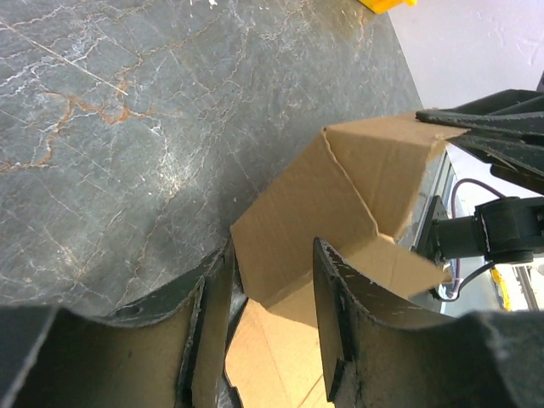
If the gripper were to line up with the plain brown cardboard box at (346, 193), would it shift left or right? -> Right
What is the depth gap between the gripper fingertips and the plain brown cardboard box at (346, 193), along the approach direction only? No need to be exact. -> 18 mm
